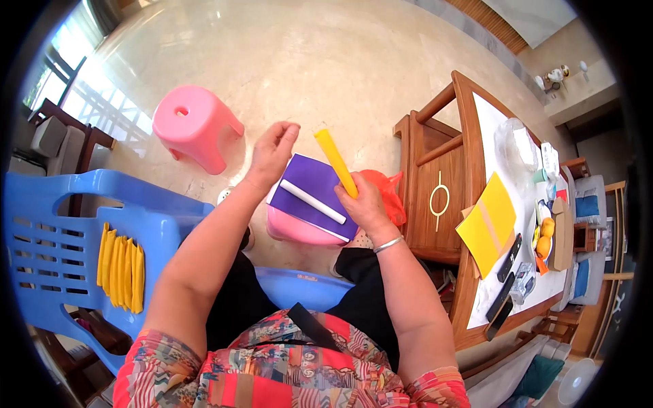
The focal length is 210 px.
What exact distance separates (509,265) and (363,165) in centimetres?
75.7

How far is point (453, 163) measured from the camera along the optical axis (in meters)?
0.546

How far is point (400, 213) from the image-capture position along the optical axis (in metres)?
0.739

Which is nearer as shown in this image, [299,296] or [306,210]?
[299,296]

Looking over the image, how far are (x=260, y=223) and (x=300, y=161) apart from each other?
38.5 centimetres

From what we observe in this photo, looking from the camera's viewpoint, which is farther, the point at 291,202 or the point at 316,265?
the point at 316,265

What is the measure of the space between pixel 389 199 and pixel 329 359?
0.681m

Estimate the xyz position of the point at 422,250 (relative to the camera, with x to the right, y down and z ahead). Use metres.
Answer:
(0.326, 0.142, 0.634)

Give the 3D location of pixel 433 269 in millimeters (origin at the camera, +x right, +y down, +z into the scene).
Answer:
(462, 259, 770)

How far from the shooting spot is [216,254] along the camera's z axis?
28.2 centimetres

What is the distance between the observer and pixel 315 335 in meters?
0.305

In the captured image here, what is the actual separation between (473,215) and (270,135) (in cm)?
47.5

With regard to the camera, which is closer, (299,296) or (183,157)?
(299,296)

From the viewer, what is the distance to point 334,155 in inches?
15.00

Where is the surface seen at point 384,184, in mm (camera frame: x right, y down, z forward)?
(253, -100, 849)

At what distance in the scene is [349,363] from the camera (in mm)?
222

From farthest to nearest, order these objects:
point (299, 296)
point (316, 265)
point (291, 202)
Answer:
point (316, 265) > point (291, 202) > point (299, 296)

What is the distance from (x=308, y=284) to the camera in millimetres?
524

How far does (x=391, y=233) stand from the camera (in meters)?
0.385

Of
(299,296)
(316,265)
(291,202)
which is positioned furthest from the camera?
(316,265)

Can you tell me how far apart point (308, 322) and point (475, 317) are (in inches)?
18.27

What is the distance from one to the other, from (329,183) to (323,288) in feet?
0.963

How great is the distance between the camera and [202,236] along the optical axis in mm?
276
